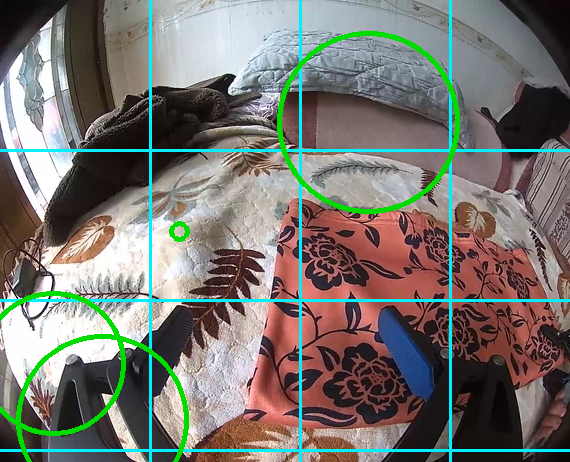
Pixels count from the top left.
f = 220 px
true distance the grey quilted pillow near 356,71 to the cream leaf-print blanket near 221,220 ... 42.1 cm.
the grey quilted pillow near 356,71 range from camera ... 34.1 cm.
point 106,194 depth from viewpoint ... 33.7 cm.
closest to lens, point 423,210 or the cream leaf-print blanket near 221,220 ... The cream leaf-print blanket near 221,220.
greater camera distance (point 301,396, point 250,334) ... Point 250,334.
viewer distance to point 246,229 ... 29.1 cm.
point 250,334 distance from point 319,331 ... 6.8 cm.
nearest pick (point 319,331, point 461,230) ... Point 319,331.
